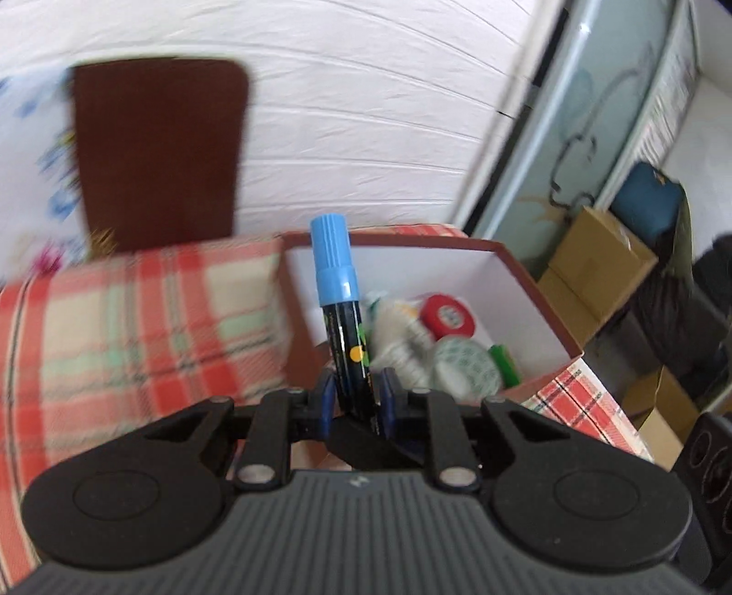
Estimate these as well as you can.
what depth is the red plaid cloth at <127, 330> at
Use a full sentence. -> Along the camera's viewing axis, the red plaid cloth at <127, 330> is 29.4 centimetres out.
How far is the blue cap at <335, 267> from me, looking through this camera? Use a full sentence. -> In camera coordinates, the blue cap at <335, 267> has a depth of 13.8 centimetres.
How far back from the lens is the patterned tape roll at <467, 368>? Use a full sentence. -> The distance from the camera to the patterned tape roll at <467, 368> is 36.9 centimetres.
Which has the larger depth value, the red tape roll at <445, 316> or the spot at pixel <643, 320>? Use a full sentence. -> In this photo, of the red tape roll at <445, 316> and the spot at pixel <643, 320>, the more distant one is the spot at pixel <643, 320>.
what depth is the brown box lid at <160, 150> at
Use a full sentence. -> The distance from the camera to the brown box lid at <160, 150> comes out to 31.7 centimetres.
